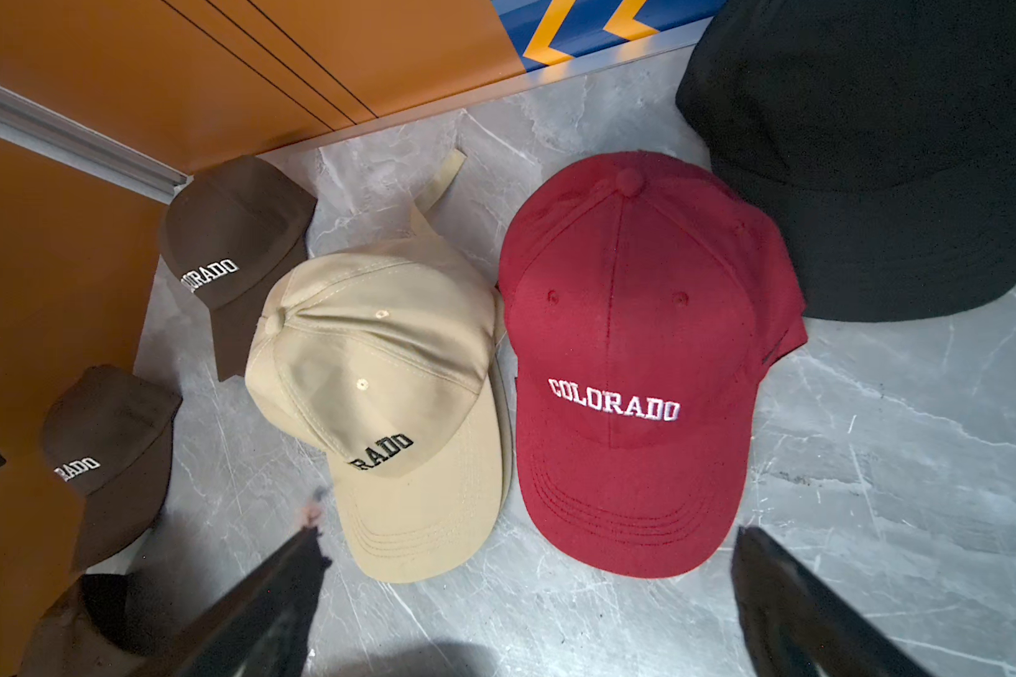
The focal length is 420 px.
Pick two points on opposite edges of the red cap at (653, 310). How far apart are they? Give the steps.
Actual span ≈ 24.1 cm
Edge pixels: (638, 152), (679, 573)
Apparent span = √((679 - 638)² + (573 - 152)²) = 423 px
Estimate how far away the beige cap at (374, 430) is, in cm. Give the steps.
Actual span ≈ 25.3 cm
Edge pixels: (365, 246), (383, 581)
Apparent span = √((383 - 365)² + (581 - 246)²) = 335 px
Distance from the camera = focal length × actual span / apparent span = 420 × 25.3 / 335 = 31.7 cm
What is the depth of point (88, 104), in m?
0.521
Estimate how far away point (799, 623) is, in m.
0.073
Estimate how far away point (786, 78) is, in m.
0.243
